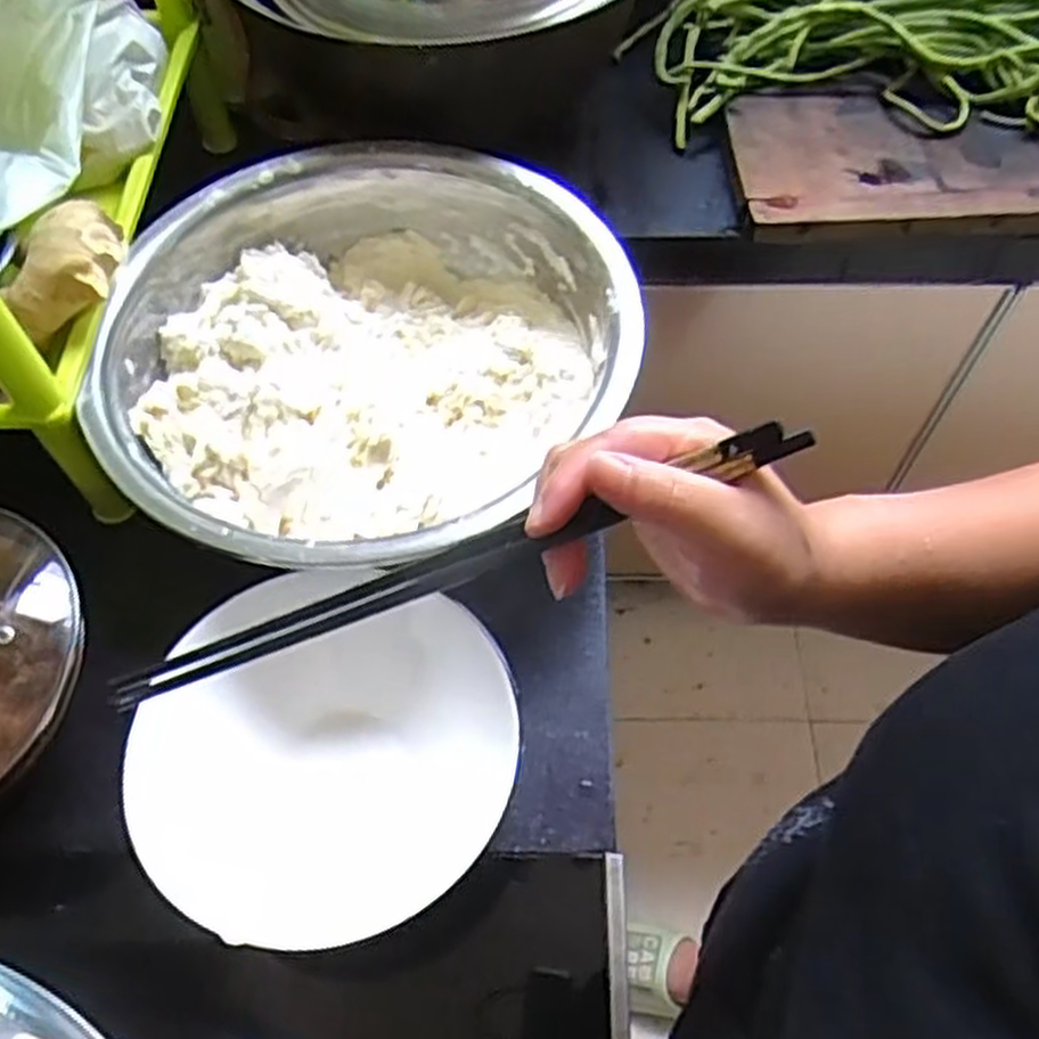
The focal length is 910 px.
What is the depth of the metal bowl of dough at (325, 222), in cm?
59.9
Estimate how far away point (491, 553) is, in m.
0.32
